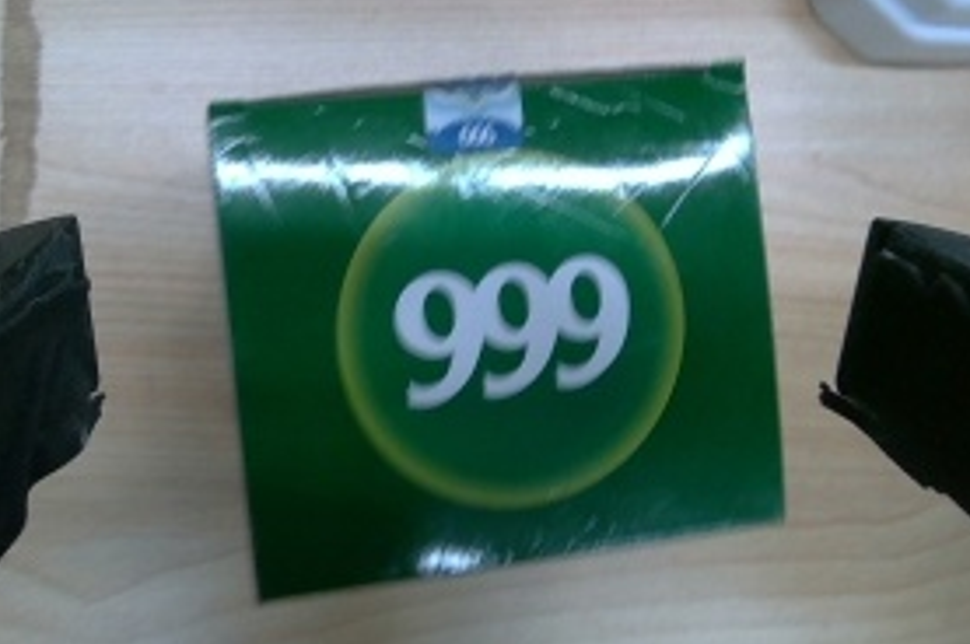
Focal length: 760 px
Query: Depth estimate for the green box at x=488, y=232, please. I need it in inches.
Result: Depth: 4.6 inches.
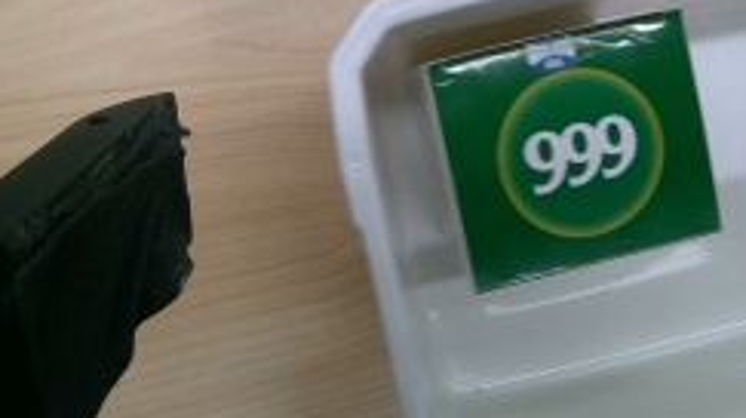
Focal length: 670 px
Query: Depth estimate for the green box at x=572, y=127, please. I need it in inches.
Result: Depth: 8.4 inches.
